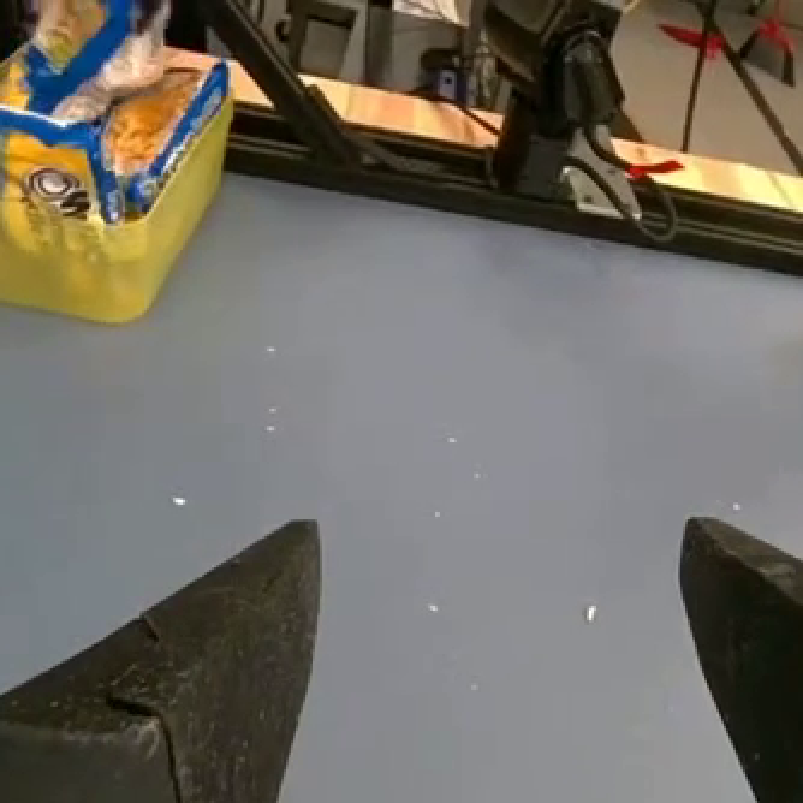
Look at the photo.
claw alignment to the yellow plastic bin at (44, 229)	Left by 19 centimeters / up by 2 centimeters
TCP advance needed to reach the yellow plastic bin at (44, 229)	27 centimeters
